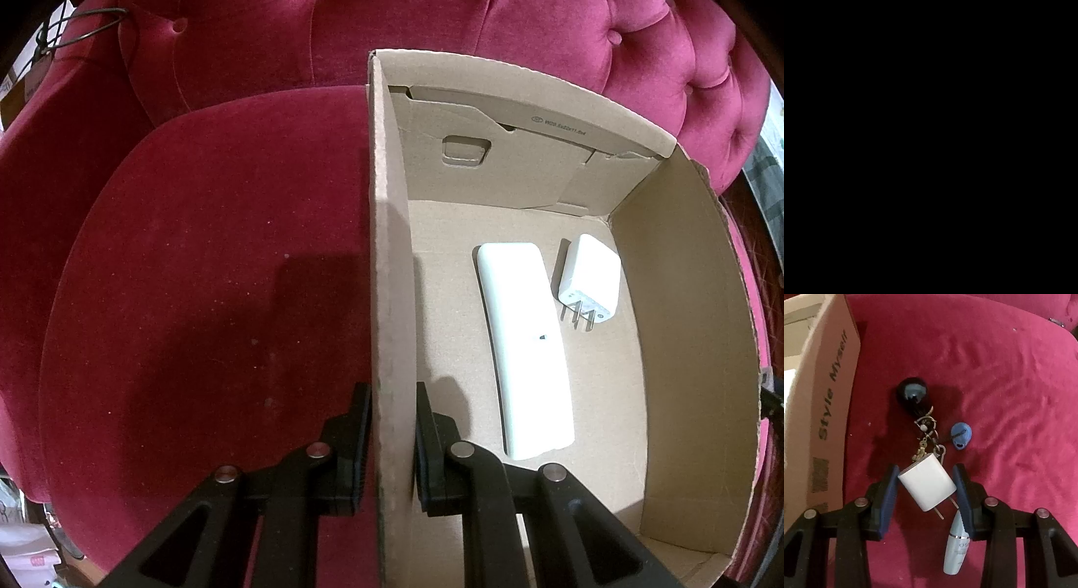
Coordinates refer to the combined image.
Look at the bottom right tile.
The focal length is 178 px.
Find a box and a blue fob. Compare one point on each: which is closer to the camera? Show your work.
Box: pixel (829, 401), depth ≈ 15.7 cm
Blue fob: pixel (960, 436), depth ≈ 21.2 cm
Compare the depths: 15.7 < 21.2
Answer: box
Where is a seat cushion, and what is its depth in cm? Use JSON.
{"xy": [1016, 395], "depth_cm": 23.1}
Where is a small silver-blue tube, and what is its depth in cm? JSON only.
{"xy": [955, 545], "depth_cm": 16.6}
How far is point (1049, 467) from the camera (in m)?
0.212
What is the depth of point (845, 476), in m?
0.197
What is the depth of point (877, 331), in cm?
25.2
